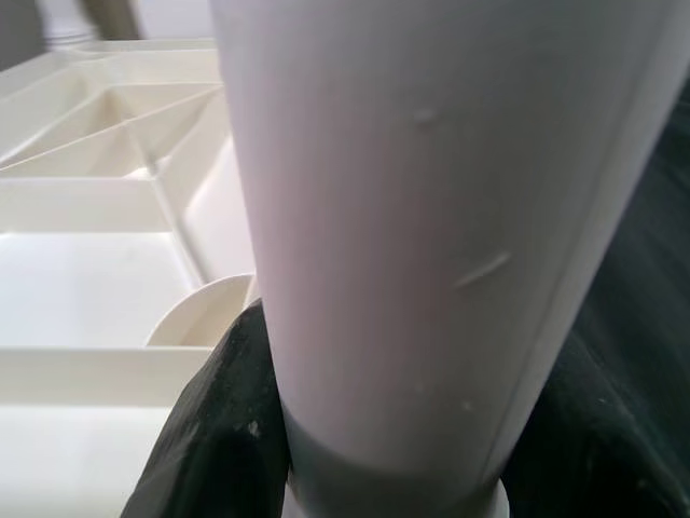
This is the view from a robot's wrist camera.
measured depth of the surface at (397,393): 51 millimetres.
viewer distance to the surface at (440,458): 55 millimetres.
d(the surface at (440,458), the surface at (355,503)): 16 millimetres.
